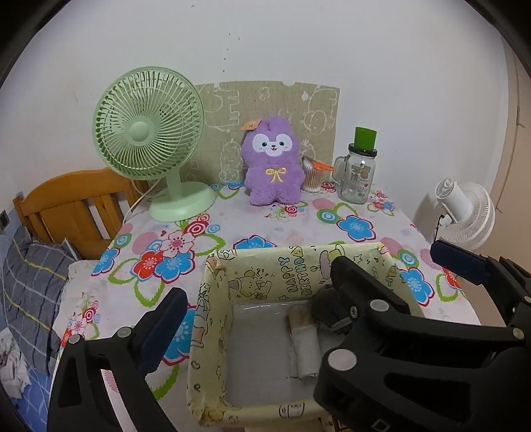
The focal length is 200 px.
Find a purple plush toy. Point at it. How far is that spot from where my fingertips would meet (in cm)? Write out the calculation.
Where the fingertips would meet: pixel (267, 285), depth ≈ 13.1 cm
Purple plush toy: pixel (269, 149), depth ≈ 42.7 cm
Ahead = object depth - fingertip depth = 42.7 - 13.1 = 29.6 cm
Right of the fingertips ≈ 0.5 cm
Down from the fingertips ≈ -21.8 cm
Total distance = √(ahead² + right² + down²) = √(29.6² + 0.5² + (-21.8)²) = 36.8 cm
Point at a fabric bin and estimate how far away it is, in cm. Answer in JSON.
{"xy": [295, 270], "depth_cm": 21.5}
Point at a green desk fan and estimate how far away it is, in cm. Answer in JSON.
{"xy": [148, 117], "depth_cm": 24.7}
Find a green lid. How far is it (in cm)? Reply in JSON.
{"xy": [364, 137], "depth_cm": 38.7}
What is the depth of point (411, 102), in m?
0.431
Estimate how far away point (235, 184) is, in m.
0.554
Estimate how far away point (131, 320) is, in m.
0.223
